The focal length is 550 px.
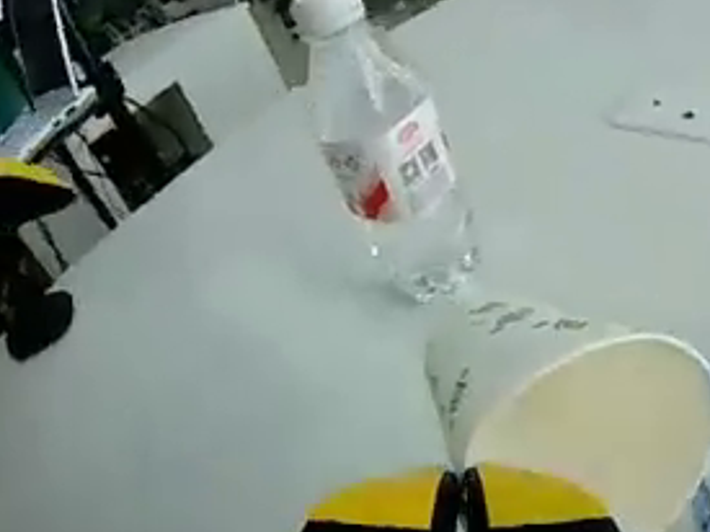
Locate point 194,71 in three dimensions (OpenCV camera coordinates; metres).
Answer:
(-0.605, -0.693, 1.858)

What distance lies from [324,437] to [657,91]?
0.386 meters

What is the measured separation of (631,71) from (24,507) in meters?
0.648

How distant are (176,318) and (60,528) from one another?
0.650ft

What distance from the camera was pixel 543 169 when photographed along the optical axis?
0.387 meters

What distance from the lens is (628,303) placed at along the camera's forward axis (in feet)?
0.879

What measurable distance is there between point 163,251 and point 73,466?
0.251m

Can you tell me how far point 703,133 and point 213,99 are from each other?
6.055ft

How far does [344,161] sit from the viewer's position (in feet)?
0.886

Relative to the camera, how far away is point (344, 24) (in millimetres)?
238

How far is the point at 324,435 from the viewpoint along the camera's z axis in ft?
0.960

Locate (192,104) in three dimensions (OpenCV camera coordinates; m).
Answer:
(-0.610, -0.573, 1.884)

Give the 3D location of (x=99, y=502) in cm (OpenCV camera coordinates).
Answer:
(-17.6, 15.8, 31.5)

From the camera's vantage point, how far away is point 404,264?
0.311 metres

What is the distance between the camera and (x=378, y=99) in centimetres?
25.3

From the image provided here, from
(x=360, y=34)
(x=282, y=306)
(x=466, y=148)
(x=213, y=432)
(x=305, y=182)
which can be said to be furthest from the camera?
(x=305, y=182)

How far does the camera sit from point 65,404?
41.3cm

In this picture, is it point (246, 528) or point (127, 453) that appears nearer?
point (246, 528)

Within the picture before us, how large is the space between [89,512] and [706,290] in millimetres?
404

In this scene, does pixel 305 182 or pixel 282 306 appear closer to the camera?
pixel 282 306

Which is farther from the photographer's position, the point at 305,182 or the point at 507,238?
the point at 305,182

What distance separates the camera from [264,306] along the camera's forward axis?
1.318 feet

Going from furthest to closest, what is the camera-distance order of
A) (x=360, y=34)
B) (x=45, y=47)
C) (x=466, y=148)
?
(x=45, y=47), (x=466, y=148), (x=360, y=34)
